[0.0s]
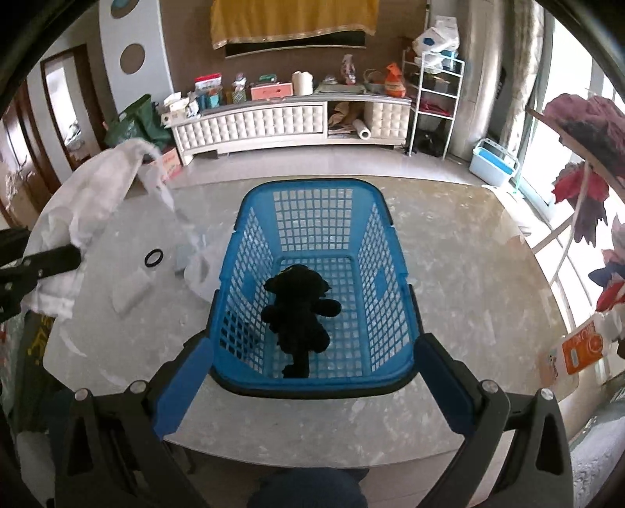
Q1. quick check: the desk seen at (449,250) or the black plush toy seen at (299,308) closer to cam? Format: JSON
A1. {"estimate": "black plush toy"}

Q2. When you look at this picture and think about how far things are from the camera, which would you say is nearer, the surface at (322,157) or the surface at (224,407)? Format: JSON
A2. {"estimate": "surface at (224,407)"}

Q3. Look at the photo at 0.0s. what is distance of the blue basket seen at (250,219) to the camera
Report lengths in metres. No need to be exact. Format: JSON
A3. {"estimate_m": 0.29}

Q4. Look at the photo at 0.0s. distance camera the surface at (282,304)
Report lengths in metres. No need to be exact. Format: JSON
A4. {"estimate_m": 0.29}

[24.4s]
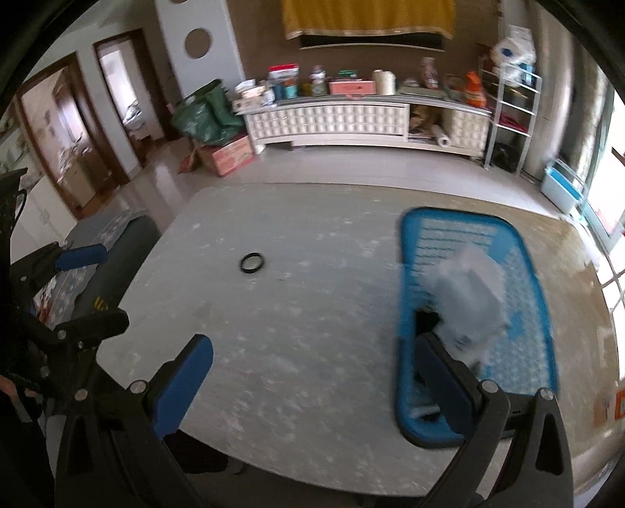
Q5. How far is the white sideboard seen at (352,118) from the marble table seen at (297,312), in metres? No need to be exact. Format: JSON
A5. {"estimate_m": 1.40}

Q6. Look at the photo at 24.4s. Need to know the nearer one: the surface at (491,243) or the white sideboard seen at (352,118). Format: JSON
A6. {"estimate": "surface at (491,243)"}

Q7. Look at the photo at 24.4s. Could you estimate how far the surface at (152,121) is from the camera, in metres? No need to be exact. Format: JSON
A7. {"estimate_m": 2.48}

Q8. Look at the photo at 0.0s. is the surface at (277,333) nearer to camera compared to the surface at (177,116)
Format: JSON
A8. {"estimate": true}

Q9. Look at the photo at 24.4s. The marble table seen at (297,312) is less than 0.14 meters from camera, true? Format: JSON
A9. {"estimate": false}

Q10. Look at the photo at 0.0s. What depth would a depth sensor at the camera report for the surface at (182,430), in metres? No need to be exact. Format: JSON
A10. {"estimate_m": 0.24}

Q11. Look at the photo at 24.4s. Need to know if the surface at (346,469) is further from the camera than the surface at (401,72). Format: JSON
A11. {"estimate": false}

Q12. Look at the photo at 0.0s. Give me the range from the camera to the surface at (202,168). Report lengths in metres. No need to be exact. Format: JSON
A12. {"estimate_m": 1.47}

